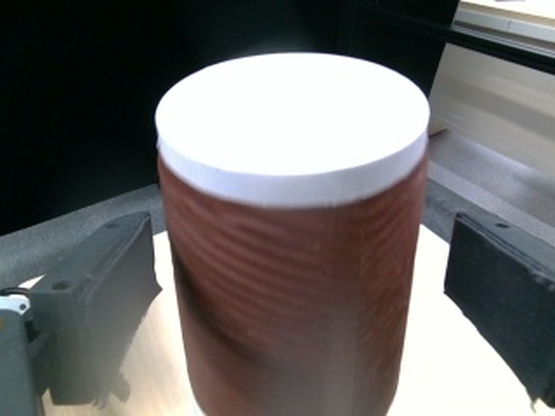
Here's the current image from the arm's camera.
> How far is the spot at pixel column 467, row 117 beyond the spot at pixel column 28, row 165 as seen from the camera in inches? Number only.
15.1
> how far away is the spot at pixel column 351, row 51 from the camera in this shot
Use inches. Number only.
49.6
> Depth reading at the spot at pixel column 111, row 44 in inches? Number only.
43.1
> How far is the spot at pixel column 467, row 117 away from the spot at pixel column 111, row 44 in inches? Number only.
53.2
> I'm wondering how far the spot at pixel column 170, row 285 is from the spot at pixel column 351, row 51. Use inches. Number only.
41.2
> What is the depth value of the spot at pixel column 170, row 285 in inches? Number only.
20.7
